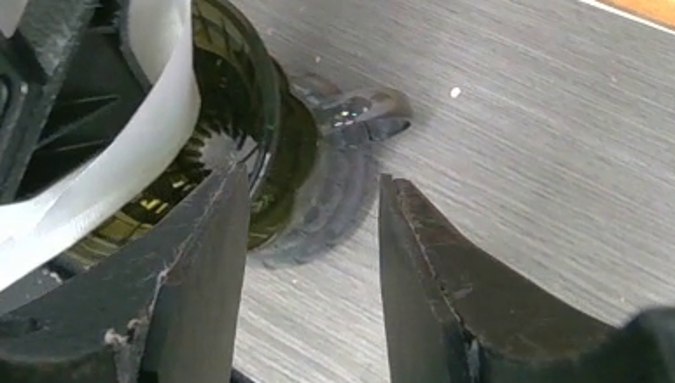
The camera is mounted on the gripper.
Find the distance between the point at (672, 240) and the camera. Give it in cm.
approximately 38.2 centimetres

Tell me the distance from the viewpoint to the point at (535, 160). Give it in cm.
approximately 39.9 centimetres

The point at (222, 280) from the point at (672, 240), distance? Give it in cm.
approximately 32.0 centimetres

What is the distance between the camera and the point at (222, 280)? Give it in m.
approximately 0.119 metres

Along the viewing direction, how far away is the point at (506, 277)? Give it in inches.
approximately 3.8 inches

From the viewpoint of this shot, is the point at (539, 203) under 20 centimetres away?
no

